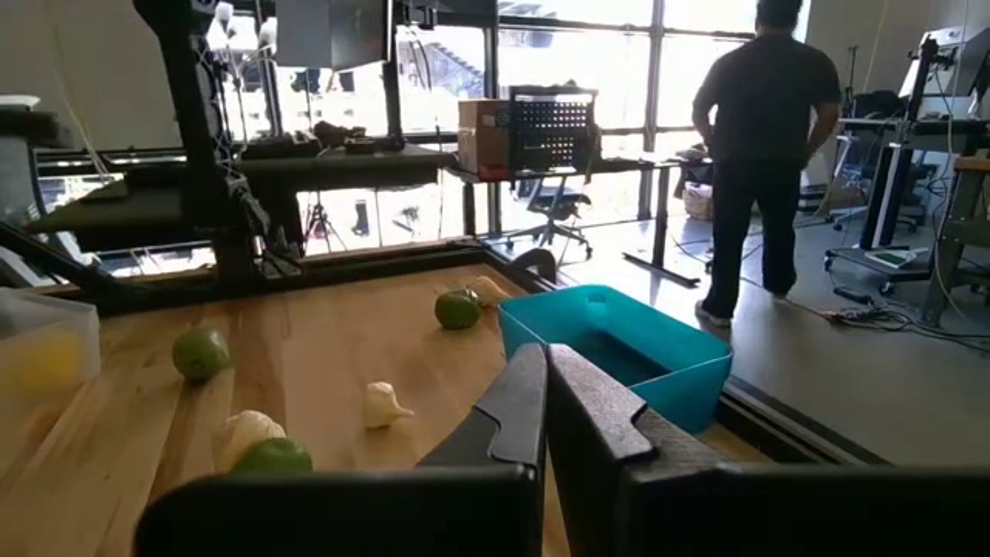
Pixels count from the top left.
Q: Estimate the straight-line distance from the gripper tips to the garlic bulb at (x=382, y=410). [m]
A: The gap from the gripper tips to the garlic bulb at (x=382, y=410) is around 0.317 metres.
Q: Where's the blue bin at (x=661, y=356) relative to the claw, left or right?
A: To grasp the blue bin at (x=661, y=356), the jaws have to slide right.
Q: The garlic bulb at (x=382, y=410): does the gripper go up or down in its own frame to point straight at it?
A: To aim directly at the garlic bulb at (x=382, y=410), the end effector must shift, in its own frame, down.
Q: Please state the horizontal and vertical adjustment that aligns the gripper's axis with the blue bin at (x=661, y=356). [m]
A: To center the blue bin at (x=661, y=356) on the tool axis, the gripper moves 0.130 metres to the right and 0.169 metres down.
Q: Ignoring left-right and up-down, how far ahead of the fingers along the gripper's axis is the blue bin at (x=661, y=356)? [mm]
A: The blue bin at (x=661, y=356) lies ahead of the gripper tips, along the gripper axis, by 304 millimetres.
